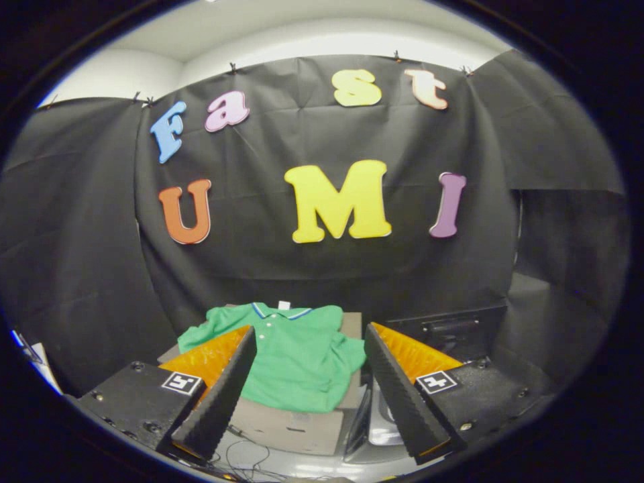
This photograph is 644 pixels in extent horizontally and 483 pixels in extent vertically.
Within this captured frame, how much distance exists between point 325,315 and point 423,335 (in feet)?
0.856

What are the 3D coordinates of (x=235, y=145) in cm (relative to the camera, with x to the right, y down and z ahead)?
(-33.6, -43.6, 71.9)

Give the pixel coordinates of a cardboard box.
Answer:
(287,425)

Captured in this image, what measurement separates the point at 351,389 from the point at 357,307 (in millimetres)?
629

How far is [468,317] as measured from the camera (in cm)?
43.3

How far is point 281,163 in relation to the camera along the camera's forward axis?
722 millimetres

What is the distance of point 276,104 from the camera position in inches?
26.42

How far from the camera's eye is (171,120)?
2.267 ft

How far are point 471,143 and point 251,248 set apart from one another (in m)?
1.048

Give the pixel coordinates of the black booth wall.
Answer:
[79, 268]

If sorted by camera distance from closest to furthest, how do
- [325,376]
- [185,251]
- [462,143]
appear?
1. [325,376]
2. [462,143]
3. [185,251]

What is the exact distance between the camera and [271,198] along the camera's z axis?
75.4cm

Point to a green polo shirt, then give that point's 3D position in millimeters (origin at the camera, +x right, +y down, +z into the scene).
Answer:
[294, 362], at (-44, 238, 313)

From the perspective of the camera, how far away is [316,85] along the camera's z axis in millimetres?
641

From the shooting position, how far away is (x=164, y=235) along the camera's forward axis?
0.819 metres

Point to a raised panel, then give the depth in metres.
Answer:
(448, 331), 0.427 metres

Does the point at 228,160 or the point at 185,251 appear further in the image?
the point at 185,251

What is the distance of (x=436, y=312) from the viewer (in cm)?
86.9

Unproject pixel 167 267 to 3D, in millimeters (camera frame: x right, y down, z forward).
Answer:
(-756, 147, 854)

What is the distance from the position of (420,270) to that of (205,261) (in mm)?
919

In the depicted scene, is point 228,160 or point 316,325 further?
point 228,160
